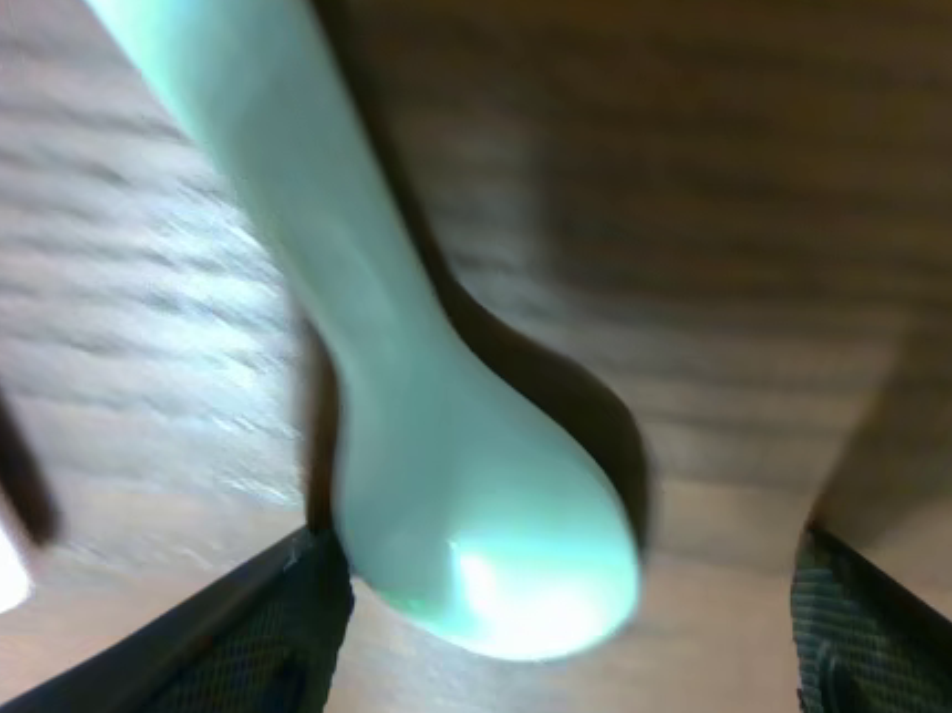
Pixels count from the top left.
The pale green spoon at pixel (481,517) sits 0.7 inches from the gripper's fingertips.
